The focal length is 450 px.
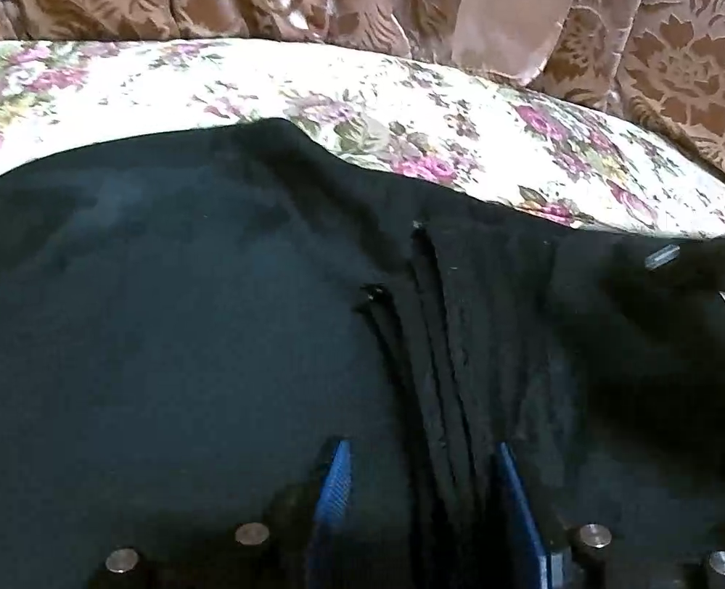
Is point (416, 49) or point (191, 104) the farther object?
point (416, 49)

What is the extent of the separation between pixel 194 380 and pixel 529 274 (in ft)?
0.481

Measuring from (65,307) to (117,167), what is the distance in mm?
88

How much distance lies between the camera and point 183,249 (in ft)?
0.601

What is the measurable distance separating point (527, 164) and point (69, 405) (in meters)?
0.371

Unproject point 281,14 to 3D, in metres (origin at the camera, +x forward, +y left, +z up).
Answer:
(0.430, 0.101, 0.319)

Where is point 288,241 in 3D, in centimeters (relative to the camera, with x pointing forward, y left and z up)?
(19.4, 3.3, 2.3)

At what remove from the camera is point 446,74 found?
1.453 feet

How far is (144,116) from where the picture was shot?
0.284 m

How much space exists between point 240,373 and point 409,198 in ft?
0.371

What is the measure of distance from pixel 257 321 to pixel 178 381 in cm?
3.9

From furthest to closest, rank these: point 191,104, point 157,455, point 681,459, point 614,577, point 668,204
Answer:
1. point 668,204
2. point 191,104
3. point 681,459
4. point 157,455
5. point 614,577

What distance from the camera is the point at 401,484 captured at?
0.138m

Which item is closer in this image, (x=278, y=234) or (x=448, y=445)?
(x=448, y=445)

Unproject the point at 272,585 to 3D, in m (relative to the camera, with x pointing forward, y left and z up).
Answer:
(0.065, 0.017, -0.050)

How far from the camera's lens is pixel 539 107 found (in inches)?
17.65

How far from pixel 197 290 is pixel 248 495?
0.084m

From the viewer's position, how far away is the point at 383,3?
0.417m

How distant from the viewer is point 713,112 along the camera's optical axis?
18.17 inches

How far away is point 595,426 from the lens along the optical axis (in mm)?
158

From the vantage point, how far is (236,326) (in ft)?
0.545

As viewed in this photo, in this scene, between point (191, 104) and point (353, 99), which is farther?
point (353, 99)

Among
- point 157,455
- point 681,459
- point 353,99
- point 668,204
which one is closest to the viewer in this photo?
point 157,455
